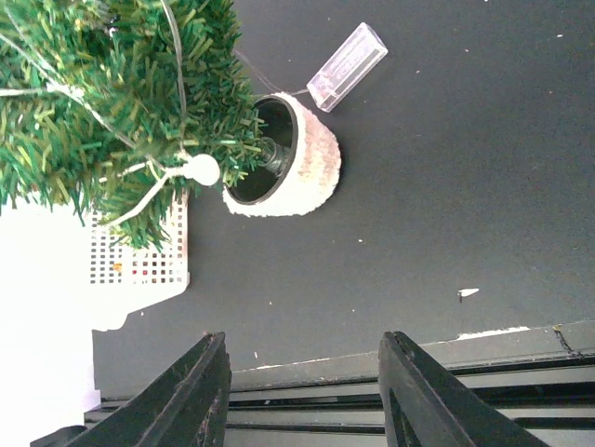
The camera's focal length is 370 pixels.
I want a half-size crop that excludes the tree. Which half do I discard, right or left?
Left.
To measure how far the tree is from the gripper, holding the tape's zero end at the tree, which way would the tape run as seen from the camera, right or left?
Right.
